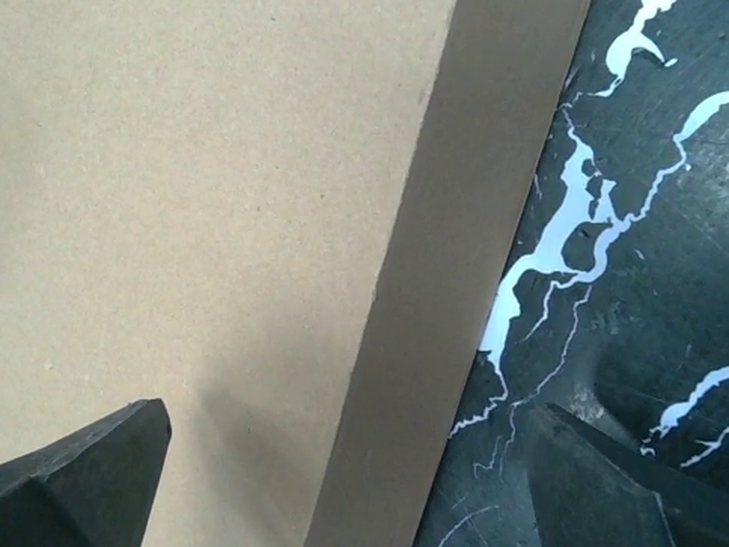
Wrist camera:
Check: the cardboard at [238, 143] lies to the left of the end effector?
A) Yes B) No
A) Yes
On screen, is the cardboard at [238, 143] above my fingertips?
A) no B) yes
B) yes
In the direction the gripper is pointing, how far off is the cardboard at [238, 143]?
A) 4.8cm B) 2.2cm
A) 4.8cm
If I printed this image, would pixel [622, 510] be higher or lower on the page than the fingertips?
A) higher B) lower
B) lower
